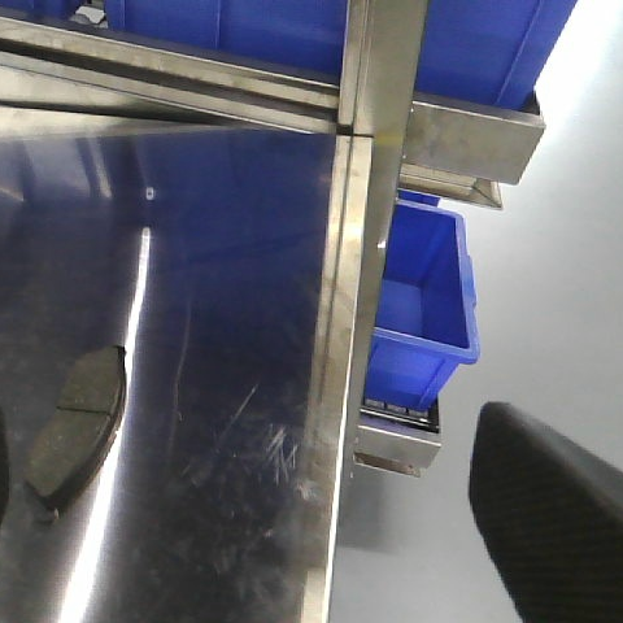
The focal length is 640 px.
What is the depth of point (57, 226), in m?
0.51
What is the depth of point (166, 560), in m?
0.32
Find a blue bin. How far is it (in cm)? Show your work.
Position in the image: (425, 327)
Edges: (415, 407), (447, 211)
Apparent size = √((447 - 415)² + (407 - 211)²) = 199 px
Actual size ≈ 36.8 cm
Distance = focal length × actual size / apparent size = 640 × 36.8 / 199 = 118.4 cm
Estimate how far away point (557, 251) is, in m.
1.64
